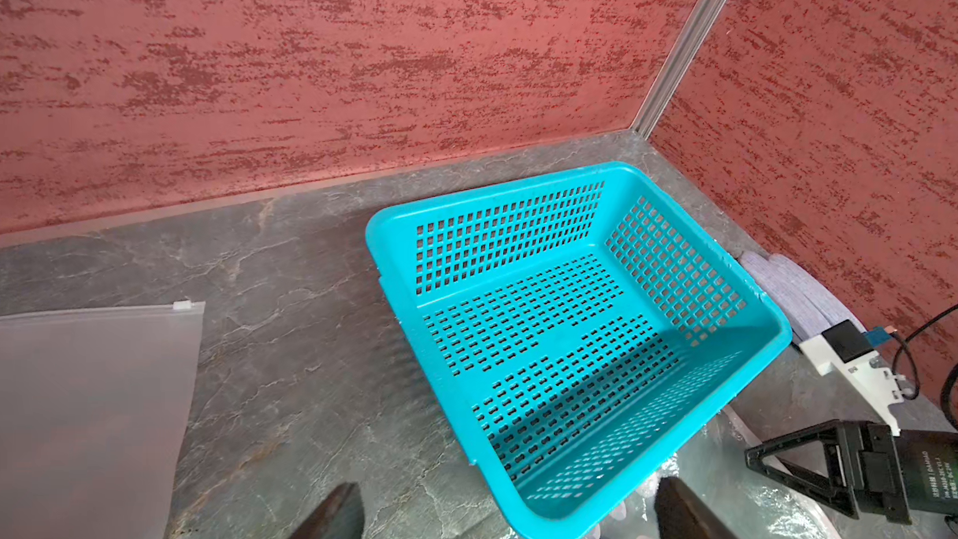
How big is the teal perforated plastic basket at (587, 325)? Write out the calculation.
Actual span ≈ 26.4 cm
Edges: (446, 195), (675, 451)
Apparent span = sqrt((675 - 446)^2 + (451 - 195)^2) = 343 px
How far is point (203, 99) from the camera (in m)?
0.360
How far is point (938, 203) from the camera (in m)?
0.538
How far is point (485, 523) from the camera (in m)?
0.304
